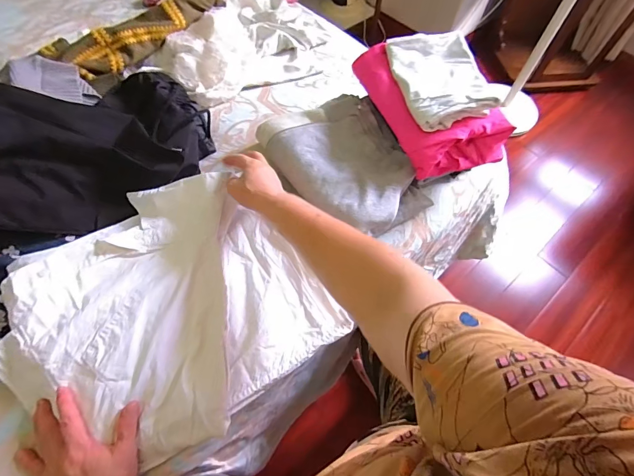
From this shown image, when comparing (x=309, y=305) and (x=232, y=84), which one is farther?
(x=232, y=84)

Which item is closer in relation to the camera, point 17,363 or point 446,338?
point 446,338

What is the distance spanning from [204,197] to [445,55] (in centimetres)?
51.0

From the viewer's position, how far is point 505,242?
1.41m

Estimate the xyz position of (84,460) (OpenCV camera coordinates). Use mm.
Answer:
(-279, 266, 410)

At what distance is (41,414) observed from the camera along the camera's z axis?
453 millimetres

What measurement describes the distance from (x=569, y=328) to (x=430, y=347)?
51.63 inches

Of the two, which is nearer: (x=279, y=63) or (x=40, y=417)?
(x=40, y=417)

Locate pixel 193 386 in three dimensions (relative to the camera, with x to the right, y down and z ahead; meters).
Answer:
(-0.161, 0.193, 0.446)

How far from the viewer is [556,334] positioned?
1.23 metres

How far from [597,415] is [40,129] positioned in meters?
0.74

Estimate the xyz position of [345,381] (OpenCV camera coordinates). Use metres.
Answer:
(0.085, 0.431, 1.032)

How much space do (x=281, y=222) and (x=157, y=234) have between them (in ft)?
0.77

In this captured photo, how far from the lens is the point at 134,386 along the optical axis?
45.3 cm

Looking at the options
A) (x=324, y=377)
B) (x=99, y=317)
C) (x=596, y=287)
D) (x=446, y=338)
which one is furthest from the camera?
(x=596, y=287)

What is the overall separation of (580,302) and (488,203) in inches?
33.60

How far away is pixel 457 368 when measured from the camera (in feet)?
0.76

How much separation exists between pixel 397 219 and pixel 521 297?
88.6 cm

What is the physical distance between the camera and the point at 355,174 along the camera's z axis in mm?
597

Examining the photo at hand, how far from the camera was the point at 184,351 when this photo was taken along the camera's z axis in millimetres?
475

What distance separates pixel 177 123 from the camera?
63.4 centimetres

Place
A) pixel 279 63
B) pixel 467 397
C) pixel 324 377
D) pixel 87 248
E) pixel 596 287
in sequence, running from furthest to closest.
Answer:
pixel 596 287 → pixel 279 63 → pixel 324 377 → pixel 87 248 → pixel 467 397

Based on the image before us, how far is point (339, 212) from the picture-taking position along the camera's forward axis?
0.56m
